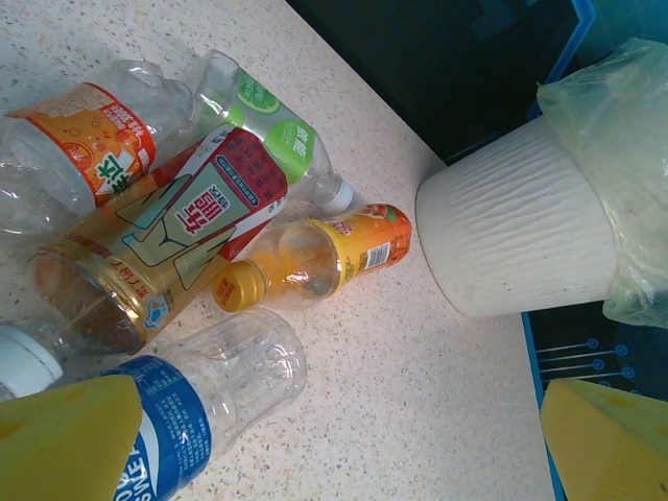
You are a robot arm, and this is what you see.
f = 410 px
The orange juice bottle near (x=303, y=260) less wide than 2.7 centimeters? no
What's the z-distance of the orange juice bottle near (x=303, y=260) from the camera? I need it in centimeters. 27.0 centimeters
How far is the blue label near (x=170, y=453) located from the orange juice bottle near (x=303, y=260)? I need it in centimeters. 13.9 centimeters
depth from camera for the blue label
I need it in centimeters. 16.4 centimeters
